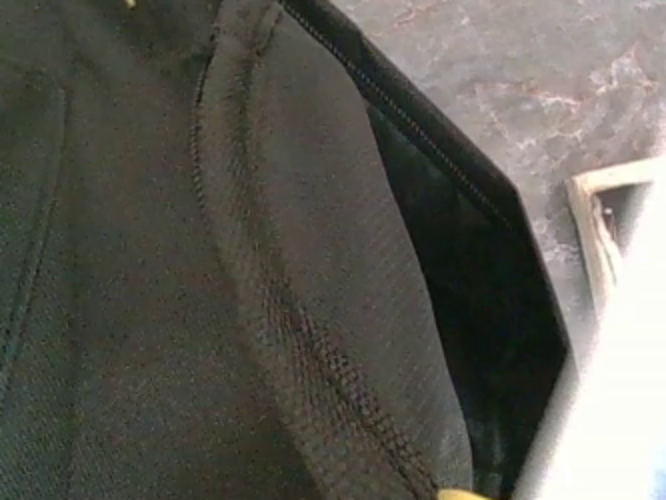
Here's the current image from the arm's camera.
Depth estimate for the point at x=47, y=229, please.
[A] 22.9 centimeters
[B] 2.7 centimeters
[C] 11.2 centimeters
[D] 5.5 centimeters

[A]

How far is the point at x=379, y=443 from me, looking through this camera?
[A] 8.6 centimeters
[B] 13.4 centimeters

[A]

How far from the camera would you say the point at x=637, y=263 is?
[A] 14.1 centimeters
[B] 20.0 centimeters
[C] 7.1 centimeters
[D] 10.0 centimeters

[A]

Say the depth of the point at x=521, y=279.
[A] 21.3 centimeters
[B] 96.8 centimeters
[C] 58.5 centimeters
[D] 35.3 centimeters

[A]

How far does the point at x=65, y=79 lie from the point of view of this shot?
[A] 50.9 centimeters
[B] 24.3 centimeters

[B]

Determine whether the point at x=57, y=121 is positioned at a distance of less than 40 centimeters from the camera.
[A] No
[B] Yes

[B]

